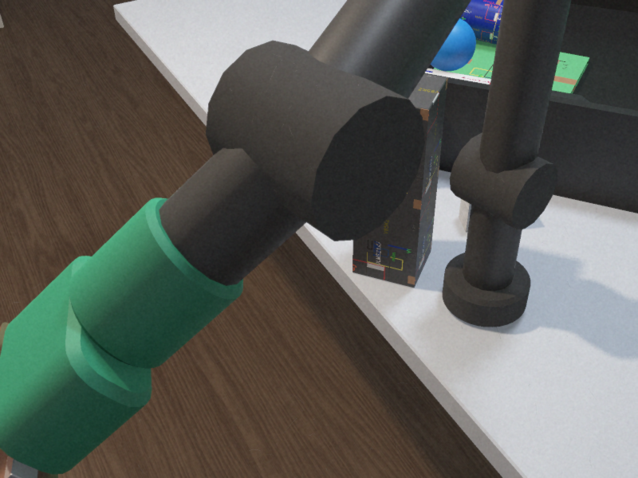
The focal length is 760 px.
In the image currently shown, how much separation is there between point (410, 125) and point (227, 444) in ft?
4.382

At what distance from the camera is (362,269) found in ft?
2.594

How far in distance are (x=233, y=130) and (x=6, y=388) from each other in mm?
155

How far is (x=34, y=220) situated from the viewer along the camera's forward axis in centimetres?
213.6

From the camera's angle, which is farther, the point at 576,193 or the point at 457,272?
the point at 576,193

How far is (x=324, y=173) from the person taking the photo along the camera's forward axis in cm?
28.3

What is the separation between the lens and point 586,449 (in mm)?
624

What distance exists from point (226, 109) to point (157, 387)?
143.2cm

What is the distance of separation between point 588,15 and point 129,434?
118.3 centimetres

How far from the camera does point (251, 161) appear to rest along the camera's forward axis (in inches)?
12.05

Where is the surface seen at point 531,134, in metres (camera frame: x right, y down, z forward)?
(0.172, -0.085, 0.618)

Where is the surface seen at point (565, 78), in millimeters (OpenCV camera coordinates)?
(356, -232, 1098)

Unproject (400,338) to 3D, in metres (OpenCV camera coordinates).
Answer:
(0.078, 0.095, 0.730)

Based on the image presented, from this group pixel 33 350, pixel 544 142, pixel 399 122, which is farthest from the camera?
pixel 544 142

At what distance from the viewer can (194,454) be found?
152.2 centimetres

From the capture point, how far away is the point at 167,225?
0.321 meters

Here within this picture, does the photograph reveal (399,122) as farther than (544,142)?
No

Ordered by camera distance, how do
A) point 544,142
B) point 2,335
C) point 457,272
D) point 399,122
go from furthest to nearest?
point 544,142 → point 457,272 → point 2,335 → point 399,122

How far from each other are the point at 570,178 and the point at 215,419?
0.980 meters

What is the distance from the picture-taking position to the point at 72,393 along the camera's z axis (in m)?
0.317

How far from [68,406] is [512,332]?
501mm

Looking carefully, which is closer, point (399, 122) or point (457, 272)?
point (399, 122)

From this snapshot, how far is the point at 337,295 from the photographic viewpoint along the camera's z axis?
6.152 ft
